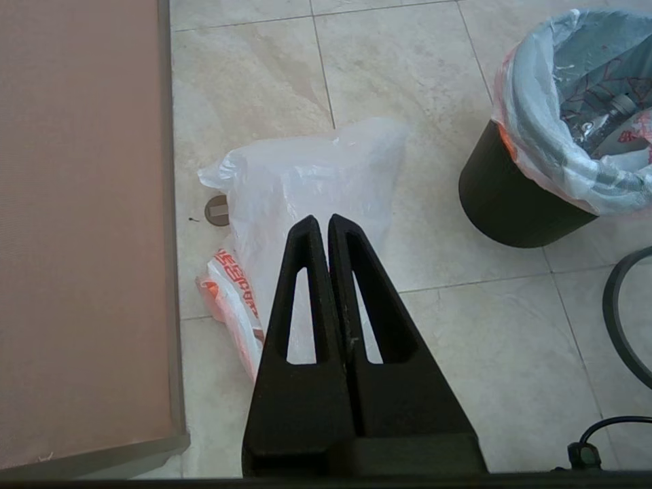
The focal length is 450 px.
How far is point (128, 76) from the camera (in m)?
0.623
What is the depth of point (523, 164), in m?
0.516
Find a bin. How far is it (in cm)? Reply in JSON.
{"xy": [502, 210], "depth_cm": 66.3}
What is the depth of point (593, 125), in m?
0.640
